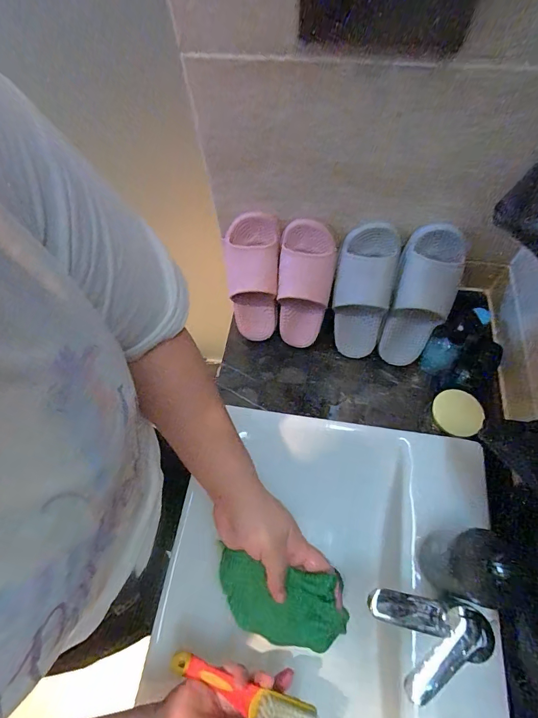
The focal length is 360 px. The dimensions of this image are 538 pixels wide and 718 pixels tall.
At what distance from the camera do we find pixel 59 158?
221 mm

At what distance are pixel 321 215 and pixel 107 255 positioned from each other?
421mm

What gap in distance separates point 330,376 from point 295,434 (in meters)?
0.215

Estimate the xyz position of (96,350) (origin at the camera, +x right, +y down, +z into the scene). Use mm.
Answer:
(-124, -6, 258)

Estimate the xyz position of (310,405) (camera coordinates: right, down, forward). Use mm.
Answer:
(87, 99, 762)

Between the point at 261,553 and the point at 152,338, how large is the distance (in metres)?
0.235

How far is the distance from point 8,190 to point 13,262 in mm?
36

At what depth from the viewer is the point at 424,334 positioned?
2.237ft

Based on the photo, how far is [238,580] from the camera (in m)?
0.381

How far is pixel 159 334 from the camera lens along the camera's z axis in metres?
0.354

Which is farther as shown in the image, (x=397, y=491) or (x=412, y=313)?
(x=412, y=313)

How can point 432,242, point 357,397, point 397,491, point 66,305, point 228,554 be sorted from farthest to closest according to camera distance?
1. point 357,397
2. point 432,242
3. point 397,491
4. point 228,554
5. point 66,305

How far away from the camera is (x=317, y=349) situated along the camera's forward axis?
2.528 ft

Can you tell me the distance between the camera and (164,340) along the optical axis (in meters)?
0.363

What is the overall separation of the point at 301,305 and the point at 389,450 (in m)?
0.300

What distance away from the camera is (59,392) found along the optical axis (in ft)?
0.728

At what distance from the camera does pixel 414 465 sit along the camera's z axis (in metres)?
0.541

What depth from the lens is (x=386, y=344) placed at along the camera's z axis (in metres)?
0.725

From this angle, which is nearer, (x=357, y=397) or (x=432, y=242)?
(x=432, y=242)

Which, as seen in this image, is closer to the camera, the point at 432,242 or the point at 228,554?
the point at 228,554

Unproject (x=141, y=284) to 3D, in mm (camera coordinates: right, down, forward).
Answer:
(-113, -66, 318)

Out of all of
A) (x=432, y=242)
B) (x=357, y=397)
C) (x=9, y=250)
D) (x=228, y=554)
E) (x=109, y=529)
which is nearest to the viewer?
(x=9, y=250)

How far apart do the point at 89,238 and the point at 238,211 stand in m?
0.420
